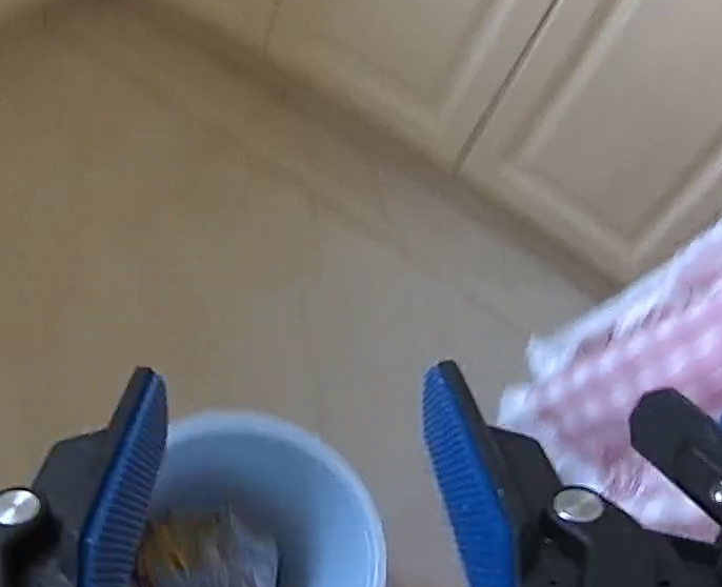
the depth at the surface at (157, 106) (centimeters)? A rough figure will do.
Maybe 107 centimeters.
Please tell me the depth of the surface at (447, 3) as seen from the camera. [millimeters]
Around 902 millimeters.
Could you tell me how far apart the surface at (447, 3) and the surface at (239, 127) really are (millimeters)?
434 millimeters or so.
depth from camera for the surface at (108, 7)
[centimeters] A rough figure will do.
Looks like 118 centimeters.
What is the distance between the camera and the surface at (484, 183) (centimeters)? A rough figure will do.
110 centimeters or so.
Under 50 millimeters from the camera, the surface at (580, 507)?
nope
